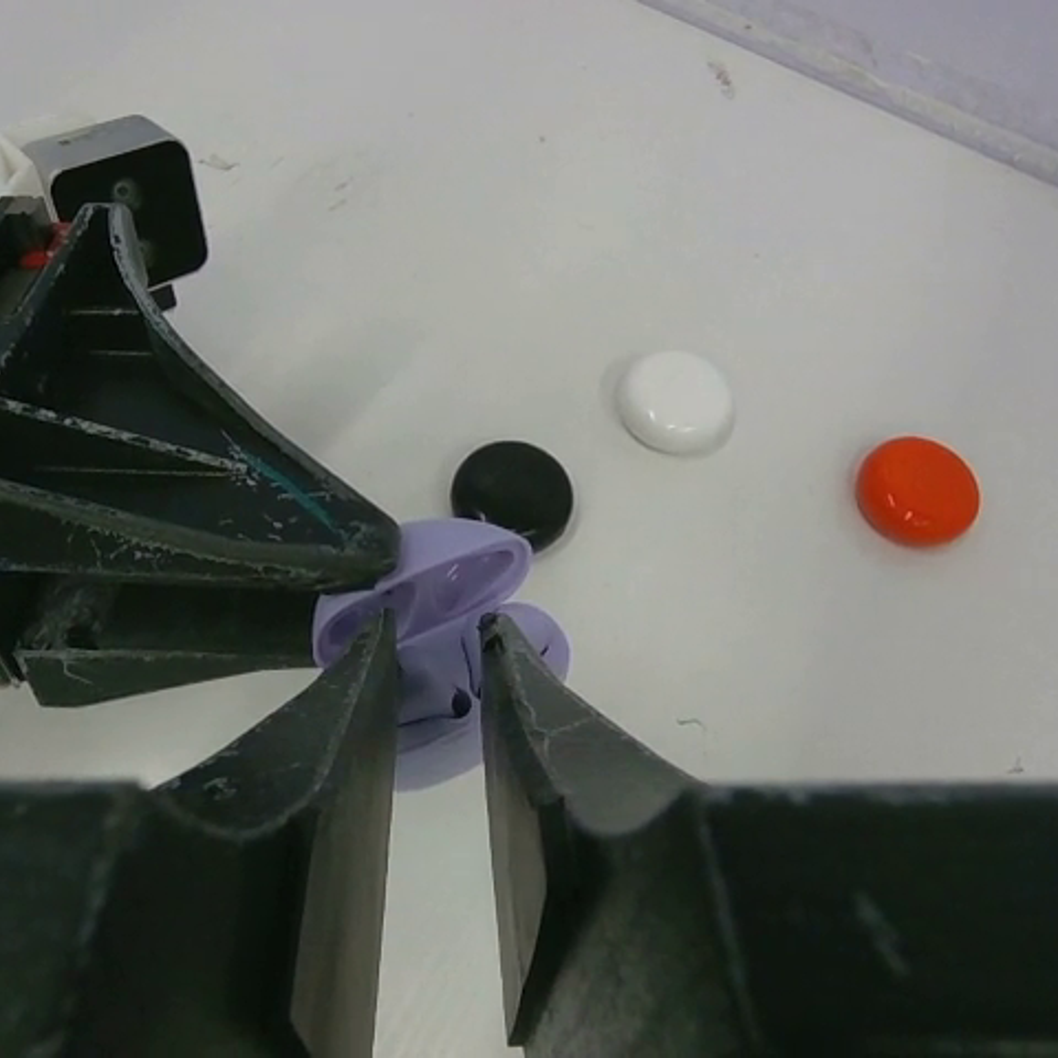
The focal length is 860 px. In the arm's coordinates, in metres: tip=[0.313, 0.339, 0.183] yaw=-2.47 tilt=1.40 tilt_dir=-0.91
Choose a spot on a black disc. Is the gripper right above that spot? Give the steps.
Black disc: pixel (512, 490)
Where the gripper would land: (436, 650)
Error right in the picture ≈ 0.036 m
Error up in the picture ≈ 0.122 m
Picture right, in the arm's axes = (cos(yaw), sin(yaw)) = (cos(-2.47), sin(-2.47)) = (-0.783, -0.622)
Picture up, in the arm's axes = (-sin(yaw), cos(yaw)) = (0.622, -0.783)
Move = error right × picture right + error up × picture up = 0.036 × (-0.783, -0.622) + 0.122 × (0.622, -0.783) = (0.048, -0.118) m
Target = tip + move = (0.313, 0.339) + (0.048, -0.118) = (0.361, 0.221) m
Distance to move = √(0.048² + (-0.118)²) = 0.127 m
Lined up (within 0.02 m)? 0.127 ≥ 0.02, so no
